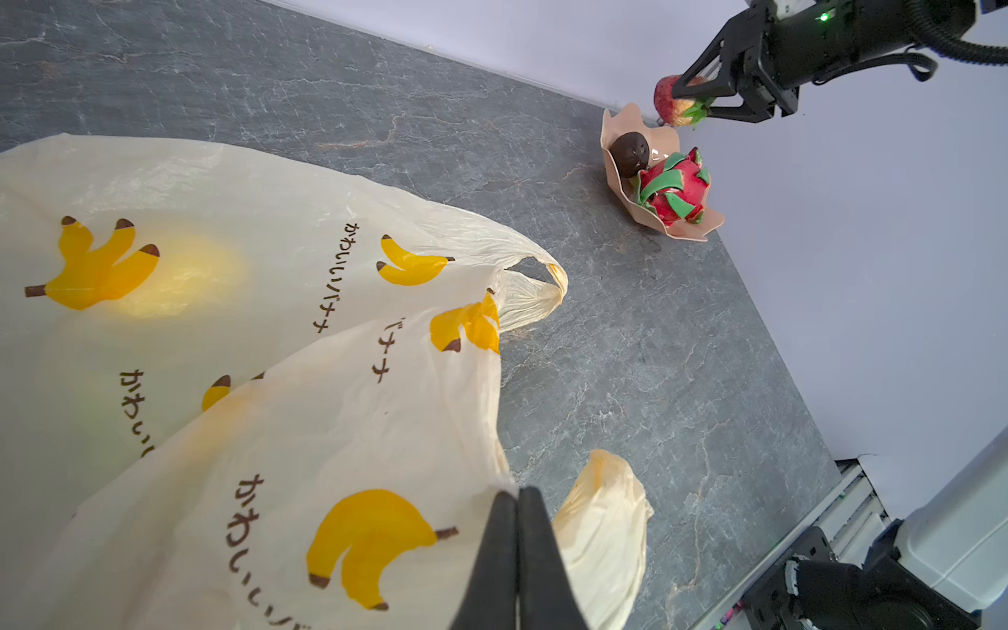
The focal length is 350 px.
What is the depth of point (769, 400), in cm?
56.0
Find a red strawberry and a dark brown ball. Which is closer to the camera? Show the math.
Red strawberry: pixel (673, 104), depth ~ 40.4 cm
Dark brown ball: pixel (630, 152), depth ~ 54.3 cm
Depths: 40.4 < 54.3
Closer: red strawberry
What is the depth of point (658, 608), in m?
0.34
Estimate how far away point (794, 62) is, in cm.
31.9
